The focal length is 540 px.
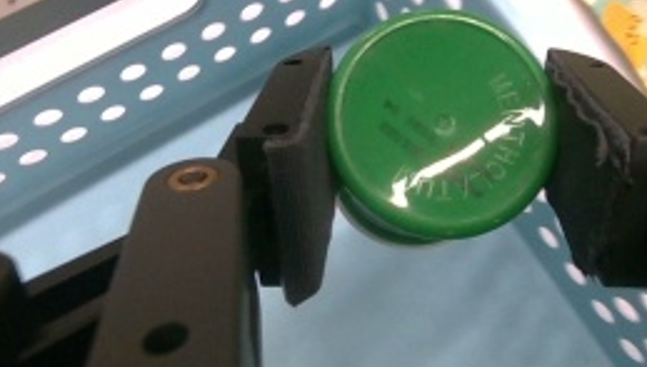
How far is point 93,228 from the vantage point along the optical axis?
21.3cm

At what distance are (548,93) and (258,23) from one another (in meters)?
0.136

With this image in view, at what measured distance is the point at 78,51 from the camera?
0.555 ft

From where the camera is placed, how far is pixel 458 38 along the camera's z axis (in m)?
0.086

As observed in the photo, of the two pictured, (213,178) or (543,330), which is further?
(543,330)

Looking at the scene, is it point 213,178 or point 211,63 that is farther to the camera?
point 211,63

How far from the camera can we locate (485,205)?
8.2 cm

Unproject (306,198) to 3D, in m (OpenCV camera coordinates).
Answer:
(-0.002, 0.002, 0.082)

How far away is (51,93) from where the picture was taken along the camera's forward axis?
17.9 centimetres

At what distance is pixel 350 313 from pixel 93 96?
114 mm

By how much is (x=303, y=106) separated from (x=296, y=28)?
138 millimetres

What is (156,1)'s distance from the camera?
167 millimetres

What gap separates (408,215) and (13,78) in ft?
0.441

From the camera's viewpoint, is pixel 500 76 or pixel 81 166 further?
pixel 81 166

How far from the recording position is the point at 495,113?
0.084m

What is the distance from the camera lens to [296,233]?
3.25 inches

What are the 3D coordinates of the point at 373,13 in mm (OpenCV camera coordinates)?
(21, -69, 215)

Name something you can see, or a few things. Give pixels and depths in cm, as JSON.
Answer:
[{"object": "green-lidded jar", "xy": [440, 128], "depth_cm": 8.5}]
